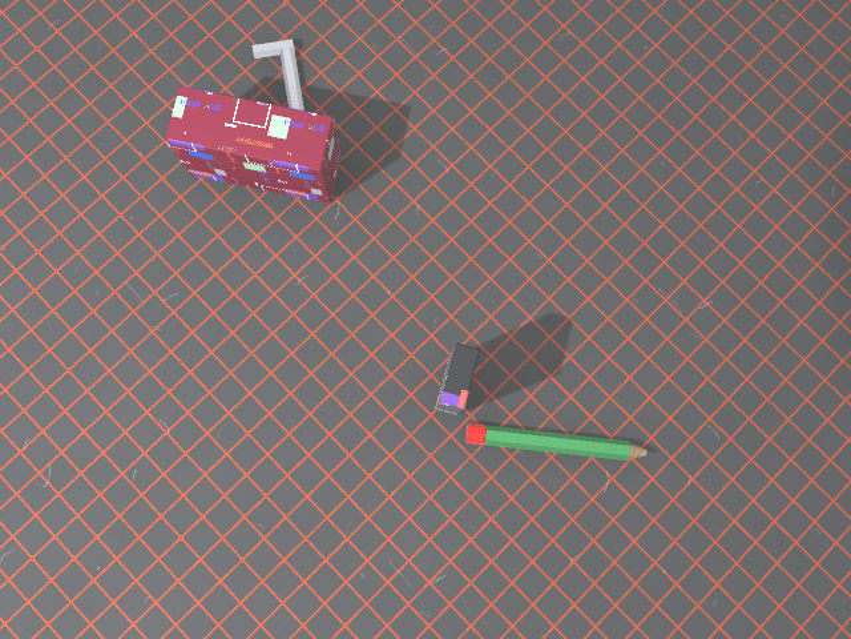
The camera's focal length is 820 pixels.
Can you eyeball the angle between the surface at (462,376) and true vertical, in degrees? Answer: 90
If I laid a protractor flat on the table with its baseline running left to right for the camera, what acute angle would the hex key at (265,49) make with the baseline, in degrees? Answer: 80
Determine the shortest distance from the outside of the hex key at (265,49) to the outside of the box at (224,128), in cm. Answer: 0.4
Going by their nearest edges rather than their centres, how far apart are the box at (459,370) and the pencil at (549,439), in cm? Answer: 0.8
